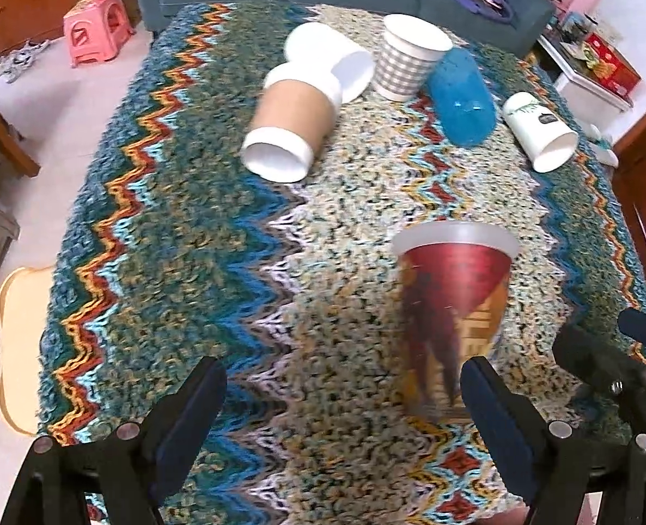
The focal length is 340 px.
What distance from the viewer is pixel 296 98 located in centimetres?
23.0

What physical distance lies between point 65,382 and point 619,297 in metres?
0.543

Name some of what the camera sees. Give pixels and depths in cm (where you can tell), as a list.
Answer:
- brown-sleeved paper cup [290,124]: 22.5 cm
- white printed cup [541,130]: 28.9 cm
- zigzag knitted tablecloth [209,255]: 23.0 cm
- grey checked cup [409,53]: 26.7 cm
- pink stool [94,24]
- blue cup [461,97]: 27.2 cm

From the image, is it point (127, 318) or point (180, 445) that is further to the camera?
point (127, 318)

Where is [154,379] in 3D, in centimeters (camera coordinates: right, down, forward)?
(-11.2, 7.6, 19.1)

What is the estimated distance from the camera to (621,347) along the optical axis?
0.818ft

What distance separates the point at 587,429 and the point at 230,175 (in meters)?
0.397

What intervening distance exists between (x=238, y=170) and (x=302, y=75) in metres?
0.093

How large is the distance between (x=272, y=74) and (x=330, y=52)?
65 millimetres

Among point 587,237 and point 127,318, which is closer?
point 127,318

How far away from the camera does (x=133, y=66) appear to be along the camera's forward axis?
1228mm

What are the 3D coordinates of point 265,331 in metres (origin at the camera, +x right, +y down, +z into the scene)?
(-0.038, 0.045, 0.216)

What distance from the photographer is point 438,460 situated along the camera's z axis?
194 mm

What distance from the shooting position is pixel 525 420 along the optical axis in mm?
70

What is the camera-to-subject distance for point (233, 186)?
0.258 m

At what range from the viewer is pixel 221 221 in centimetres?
24.3

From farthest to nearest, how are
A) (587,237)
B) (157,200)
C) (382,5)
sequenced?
(382,5) > (587,237) > (157,200)

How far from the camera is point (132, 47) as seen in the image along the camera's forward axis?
1.287 m
